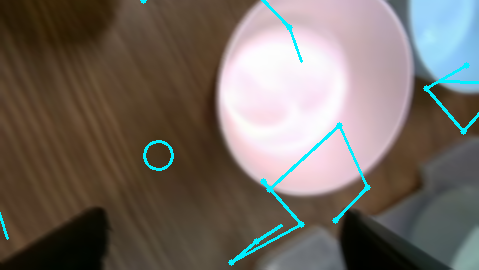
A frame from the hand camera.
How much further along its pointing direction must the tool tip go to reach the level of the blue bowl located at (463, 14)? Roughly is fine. 17 cm.
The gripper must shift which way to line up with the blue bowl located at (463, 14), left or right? Right.
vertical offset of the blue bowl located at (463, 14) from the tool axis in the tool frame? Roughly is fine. Up: 4 cm.
